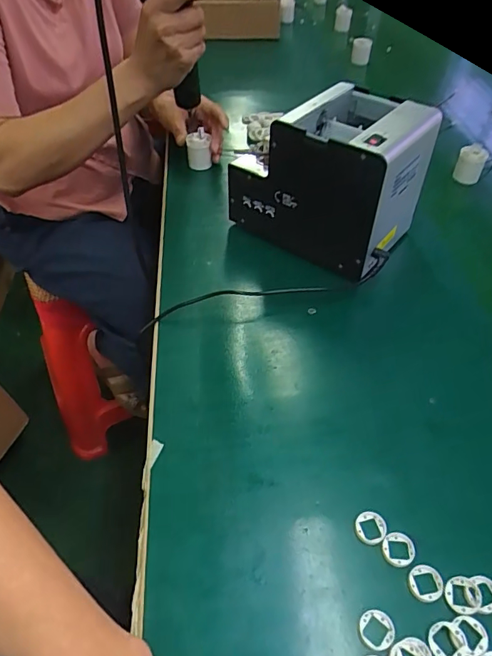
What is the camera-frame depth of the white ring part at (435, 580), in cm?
31.7
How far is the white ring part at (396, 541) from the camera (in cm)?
33.3
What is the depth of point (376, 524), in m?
0.341
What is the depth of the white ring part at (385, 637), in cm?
30.0
